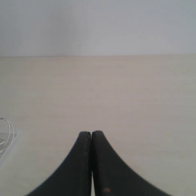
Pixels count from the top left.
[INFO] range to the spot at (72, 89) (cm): 53.7
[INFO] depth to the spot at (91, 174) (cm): 10.5
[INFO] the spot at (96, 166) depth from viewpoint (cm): 9.0
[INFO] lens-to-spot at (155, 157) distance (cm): 34.1
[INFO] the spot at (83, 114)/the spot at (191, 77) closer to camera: spot at (83, 114)
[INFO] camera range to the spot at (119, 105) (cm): 46.3
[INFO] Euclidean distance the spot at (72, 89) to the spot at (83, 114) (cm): 11.6
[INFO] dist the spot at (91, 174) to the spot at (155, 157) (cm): 26.2
